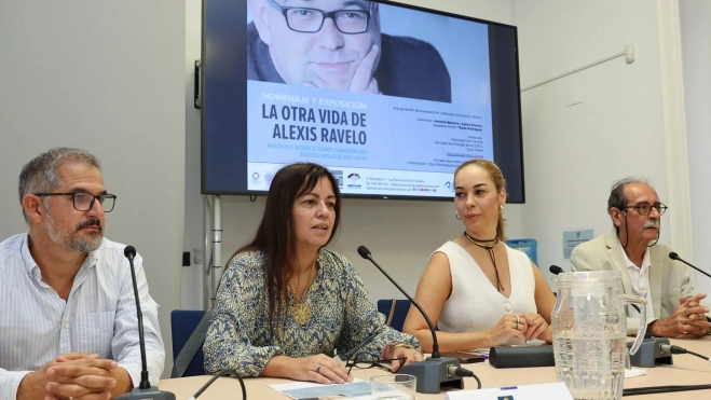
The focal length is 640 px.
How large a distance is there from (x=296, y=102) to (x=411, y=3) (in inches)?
49.4

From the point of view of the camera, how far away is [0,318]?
1.67 m

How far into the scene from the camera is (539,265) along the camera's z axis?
432cm

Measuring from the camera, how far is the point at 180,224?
2.63 meters

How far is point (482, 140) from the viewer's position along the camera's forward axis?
13.3ft

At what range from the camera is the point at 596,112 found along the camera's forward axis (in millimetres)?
3992

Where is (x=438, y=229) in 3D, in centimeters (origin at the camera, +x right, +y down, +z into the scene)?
(54, 19, 416)

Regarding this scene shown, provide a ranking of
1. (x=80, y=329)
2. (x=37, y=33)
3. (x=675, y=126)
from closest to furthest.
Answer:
(x=80, y=329)
(x=37, y=33)
(x=675, y=126)

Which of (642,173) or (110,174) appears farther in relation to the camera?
(642,173)

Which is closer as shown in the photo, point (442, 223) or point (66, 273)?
point (66, 273)

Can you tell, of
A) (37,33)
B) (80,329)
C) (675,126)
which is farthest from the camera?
(675,126)

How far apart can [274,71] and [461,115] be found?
4.12 ft

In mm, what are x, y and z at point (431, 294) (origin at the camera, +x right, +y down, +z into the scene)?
(265, 333, 2246)

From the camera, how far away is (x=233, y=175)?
128 inches

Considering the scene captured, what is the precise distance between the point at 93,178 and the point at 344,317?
0.87m

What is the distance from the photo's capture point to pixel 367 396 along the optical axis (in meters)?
1.29

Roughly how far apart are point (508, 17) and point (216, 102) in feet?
8.02

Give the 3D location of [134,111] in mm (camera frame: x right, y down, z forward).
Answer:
(-886, -354, 2564)

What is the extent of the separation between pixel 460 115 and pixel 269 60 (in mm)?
1285

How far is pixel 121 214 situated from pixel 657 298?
7.36ft

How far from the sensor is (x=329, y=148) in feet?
11.7

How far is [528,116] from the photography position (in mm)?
4477
